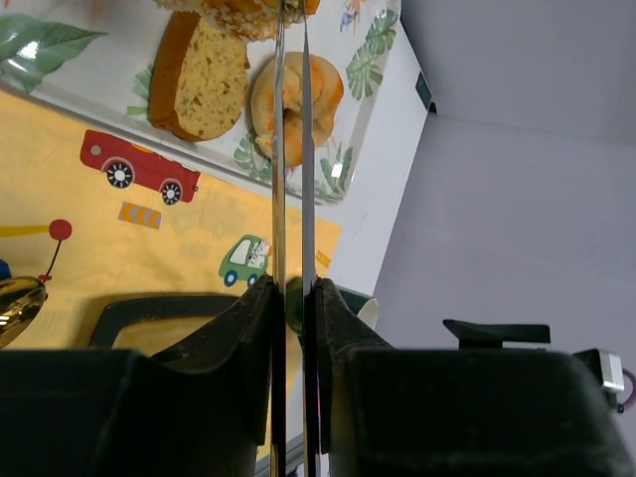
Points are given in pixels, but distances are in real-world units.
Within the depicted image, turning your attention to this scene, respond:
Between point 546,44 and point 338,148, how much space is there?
0.33 metres

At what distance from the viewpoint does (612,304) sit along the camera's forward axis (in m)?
0.68

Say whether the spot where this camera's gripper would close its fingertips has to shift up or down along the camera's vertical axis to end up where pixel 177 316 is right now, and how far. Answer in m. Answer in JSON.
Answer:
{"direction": "down", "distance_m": 0.047}

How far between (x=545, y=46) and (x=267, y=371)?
64.3 cm

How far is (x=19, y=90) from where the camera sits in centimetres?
20.9

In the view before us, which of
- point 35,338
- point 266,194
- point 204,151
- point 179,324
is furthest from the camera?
point 266,194

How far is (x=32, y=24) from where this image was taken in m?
0.21

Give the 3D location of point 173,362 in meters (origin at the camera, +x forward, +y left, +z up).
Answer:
(0.071, 0.025, -0.022)

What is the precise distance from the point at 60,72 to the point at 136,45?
5.4 cm

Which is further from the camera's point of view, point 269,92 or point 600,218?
point 600,218

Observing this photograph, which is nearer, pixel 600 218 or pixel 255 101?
pixel 255 101

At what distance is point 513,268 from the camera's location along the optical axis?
0.76m

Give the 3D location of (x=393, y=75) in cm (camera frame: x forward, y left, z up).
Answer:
(60.6, -12.9, 26.1)

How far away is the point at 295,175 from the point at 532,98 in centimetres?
51.6

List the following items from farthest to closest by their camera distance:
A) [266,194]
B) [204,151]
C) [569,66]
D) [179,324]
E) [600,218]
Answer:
[600,218] > [569,66] > [266,194] > [179,324] > [204,151]

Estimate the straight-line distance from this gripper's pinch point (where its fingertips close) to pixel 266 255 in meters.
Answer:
0.31

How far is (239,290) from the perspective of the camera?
0.43 meters

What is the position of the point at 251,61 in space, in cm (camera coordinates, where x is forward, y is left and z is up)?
(33.9, 5.1, 15.8)

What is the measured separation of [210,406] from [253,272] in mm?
394

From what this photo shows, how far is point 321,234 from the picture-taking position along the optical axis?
1.821 ft

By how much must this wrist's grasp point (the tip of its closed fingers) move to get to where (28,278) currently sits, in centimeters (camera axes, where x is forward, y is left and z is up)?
(7.2, 15.7, -0.4)

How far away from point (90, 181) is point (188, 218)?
9.3 centimetres

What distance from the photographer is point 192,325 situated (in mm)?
363

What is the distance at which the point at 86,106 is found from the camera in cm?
23.9

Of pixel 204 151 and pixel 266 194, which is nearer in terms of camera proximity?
pixel 204 151

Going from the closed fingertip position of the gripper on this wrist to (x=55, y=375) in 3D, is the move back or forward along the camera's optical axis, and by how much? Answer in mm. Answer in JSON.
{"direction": "back", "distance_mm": 117}

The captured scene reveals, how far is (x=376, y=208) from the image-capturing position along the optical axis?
0.70 metres
